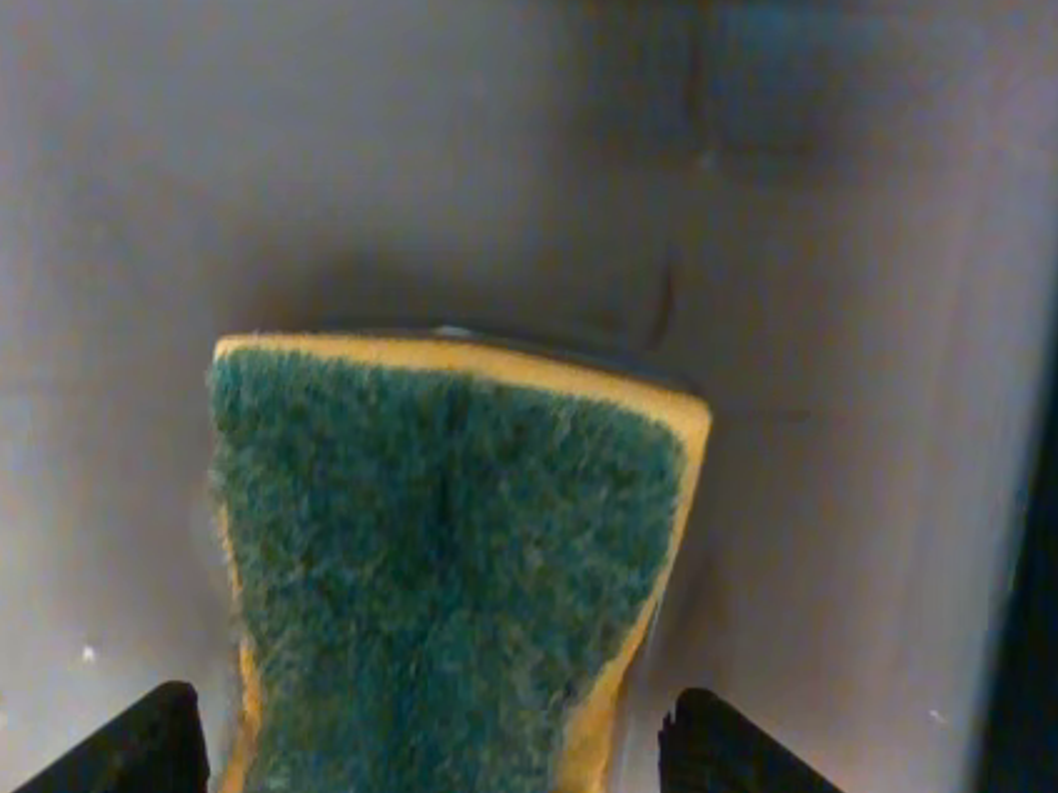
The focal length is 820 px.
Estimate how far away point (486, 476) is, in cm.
8.2
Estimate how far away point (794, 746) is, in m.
0.108
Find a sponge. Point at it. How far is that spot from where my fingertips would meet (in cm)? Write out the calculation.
Where the fingertips would meet: at (427, 730), depth ~ 9.5 cm
Sponge: at (453, 476), depth ~ 8.2 cm
Ahead = object depth - fingertip depth = 8.2 - 9.5 = -1.3 cm
Right of the fingertips ~ 0.3 cm
Down from the fingertips ~ -3.0 cm
Distance = sqrt(ahead**2 + right**2 + down**2) = sqrt((-1.3)**2 + 0.3**2 + (-3.0)**2) = 3.3 cm
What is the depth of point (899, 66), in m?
0.101
